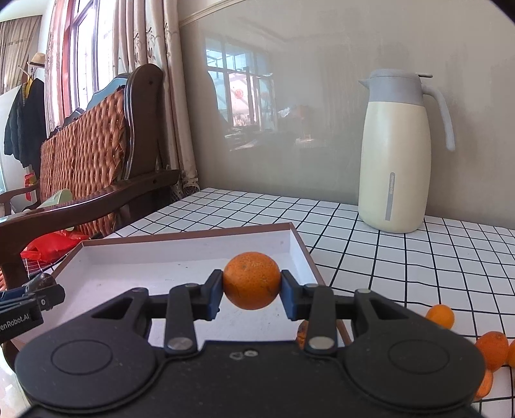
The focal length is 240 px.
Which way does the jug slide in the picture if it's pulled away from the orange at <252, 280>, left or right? Right.
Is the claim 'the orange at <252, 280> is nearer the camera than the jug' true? Yes.
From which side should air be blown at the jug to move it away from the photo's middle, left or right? Left.
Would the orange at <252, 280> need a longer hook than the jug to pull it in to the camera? No.
